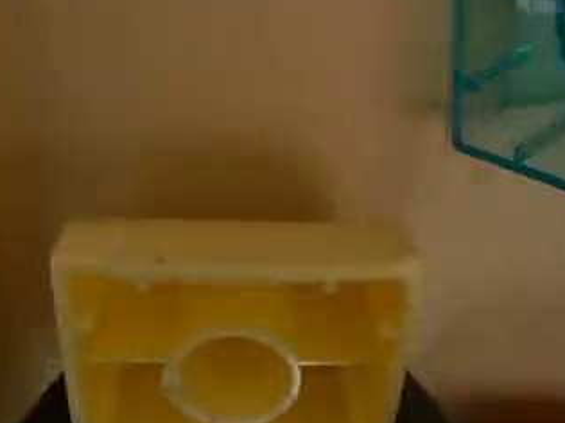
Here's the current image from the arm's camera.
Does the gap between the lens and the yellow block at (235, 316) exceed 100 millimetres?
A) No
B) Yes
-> A
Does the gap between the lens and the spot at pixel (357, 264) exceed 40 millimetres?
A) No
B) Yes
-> B
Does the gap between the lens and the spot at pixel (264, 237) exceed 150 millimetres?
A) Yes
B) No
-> B
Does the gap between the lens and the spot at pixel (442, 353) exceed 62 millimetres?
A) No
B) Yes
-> B
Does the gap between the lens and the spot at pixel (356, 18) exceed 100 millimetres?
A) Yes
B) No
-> B
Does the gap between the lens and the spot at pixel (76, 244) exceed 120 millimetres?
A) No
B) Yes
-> A
